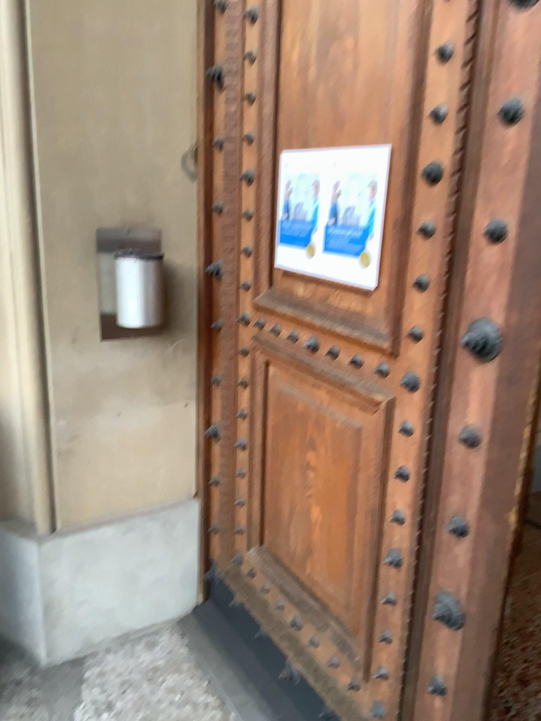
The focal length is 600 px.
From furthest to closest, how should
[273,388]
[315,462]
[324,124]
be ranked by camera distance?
[273,388] → [315,462] → [324,124]

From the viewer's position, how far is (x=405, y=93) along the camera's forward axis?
1.16m

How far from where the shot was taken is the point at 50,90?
166 cm

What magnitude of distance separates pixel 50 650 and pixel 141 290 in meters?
1.29

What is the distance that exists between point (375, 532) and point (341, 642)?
41 centimetres

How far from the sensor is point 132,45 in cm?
174

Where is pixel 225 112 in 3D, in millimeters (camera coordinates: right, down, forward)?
(-129, -705, 1759)

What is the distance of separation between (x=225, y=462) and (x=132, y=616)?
2.34 feet

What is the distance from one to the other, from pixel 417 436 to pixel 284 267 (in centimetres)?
63

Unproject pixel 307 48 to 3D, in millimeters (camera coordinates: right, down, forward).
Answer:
(92, -741, 1456)

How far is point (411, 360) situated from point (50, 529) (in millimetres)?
1371

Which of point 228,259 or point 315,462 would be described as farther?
point 228,259

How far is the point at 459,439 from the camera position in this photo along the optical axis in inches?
44.8

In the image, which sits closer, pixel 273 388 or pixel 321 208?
pixel 321 208

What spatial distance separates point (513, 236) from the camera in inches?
38.5

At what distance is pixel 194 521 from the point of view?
223 centimetres

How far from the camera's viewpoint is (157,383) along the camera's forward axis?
6.71ft

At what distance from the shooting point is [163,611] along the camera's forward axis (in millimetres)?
2244

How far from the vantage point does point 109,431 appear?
2002mm

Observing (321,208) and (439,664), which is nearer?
(439,664)

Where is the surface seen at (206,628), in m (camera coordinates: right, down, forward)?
(-0.23, 1.01, 2.19)

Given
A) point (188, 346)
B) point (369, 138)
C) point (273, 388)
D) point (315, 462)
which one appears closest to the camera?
point (369, 138)

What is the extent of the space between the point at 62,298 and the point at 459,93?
127 cm
